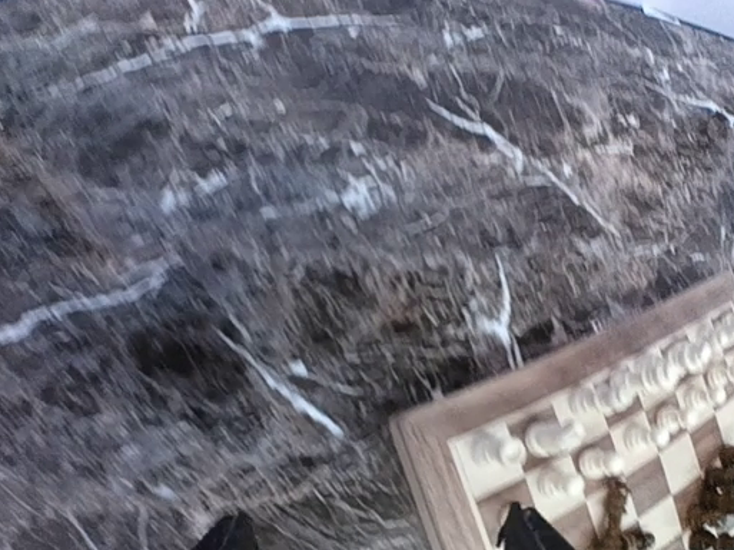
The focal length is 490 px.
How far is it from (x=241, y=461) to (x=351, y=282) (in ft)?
0.384

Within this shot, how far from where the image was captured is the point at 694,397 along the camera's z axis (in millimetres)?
261

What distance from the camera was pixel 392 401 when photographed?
263 mm

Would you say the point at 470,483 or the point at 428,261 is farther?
the point at 428,261

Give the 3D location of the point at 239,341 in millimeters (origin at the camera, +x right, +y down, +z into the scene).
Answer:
(-69, 36, 260)

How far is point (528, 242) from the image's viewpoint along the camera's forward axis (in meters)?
0.312

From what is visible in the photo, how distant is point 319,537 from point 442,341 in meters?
0.129

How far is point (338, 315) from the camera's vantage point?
27.4cm

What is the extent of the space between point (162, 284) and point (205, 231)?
4.0 centimetres

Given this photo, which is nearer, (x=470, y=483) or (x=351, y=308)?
(x=470, y=483)

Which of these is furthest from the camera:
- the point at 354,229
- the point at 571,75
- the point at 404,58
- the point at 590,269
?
the point at 571,75

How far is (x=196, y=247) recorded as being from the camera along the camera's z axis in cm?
27.3

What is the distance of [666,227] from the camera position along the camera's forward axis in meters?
0.341

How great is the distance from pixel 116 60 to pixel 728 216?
0.529m

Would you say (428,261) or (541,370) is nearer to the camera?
(541,370)

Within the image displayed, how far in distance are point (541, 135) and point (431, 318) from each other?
173mm

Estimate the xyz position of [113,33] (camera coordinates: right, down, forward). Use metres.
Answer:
(-0.197, -0.188, 0.316)

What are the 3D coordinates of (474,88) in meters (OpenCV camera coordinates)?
(0.081, -0.142, 0.349)

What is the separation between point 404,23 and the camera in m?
0.362

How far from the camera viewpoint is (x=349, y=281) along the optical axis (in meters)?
0.282

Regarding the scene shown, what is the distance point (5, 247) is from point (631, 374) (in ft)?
1.296

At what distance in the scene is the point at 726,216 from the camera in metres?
0.362

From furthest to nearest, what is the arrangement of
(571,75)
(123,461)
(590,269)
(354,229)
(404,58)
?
(571,75) → (404,58) → (590,269) → (354,229) → (123,461)
